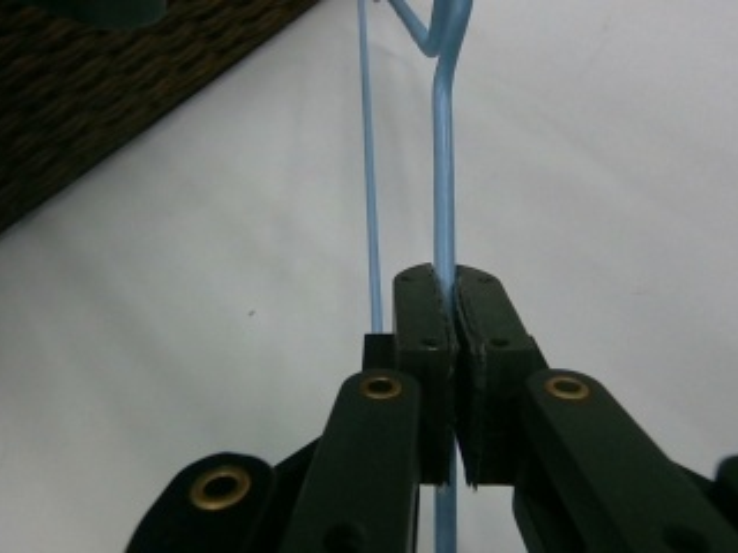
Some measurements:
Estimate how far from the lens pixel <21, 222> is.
30.2 cm.
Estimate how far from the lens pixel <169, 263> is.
26.4 cm.
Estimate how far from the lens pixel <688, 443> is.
17.1 cm.
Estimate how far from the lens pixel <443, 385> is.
7.9 cm.
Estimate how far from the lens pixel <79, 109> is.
28.2 cm.
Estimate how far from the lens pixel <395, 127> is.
27.4 cm.
